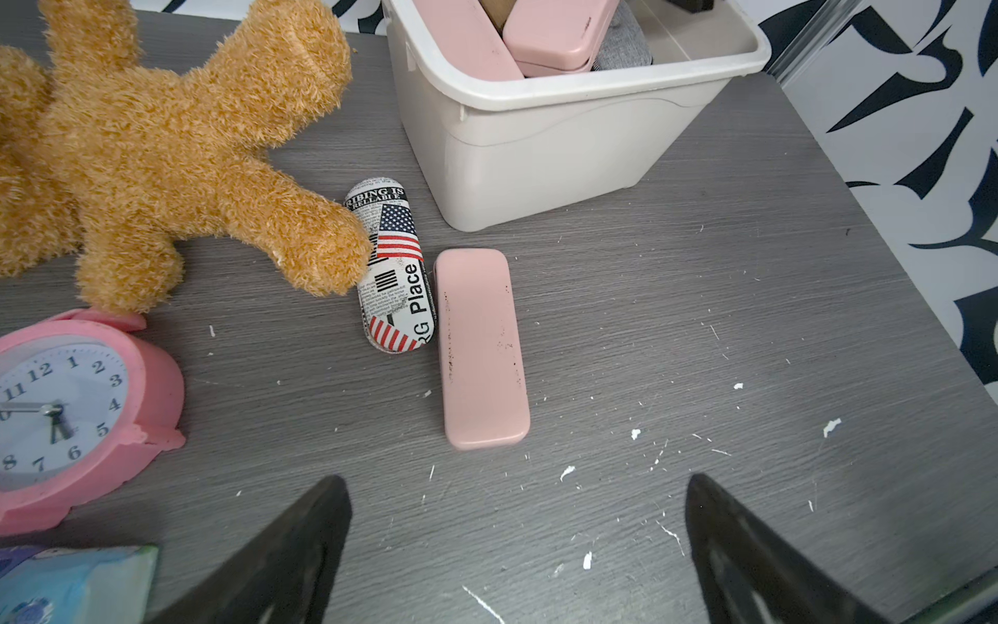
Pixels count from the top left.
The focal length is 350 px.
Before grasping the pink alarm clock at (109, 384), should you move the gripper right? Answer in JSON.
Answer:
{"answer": false}
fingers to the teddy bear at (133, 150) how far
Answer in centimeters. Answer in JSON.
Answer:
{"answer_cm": 32.7}
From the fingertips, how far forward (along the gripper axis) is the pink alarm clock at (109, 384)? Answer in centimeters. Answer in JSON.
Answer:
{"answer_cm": 11.1}
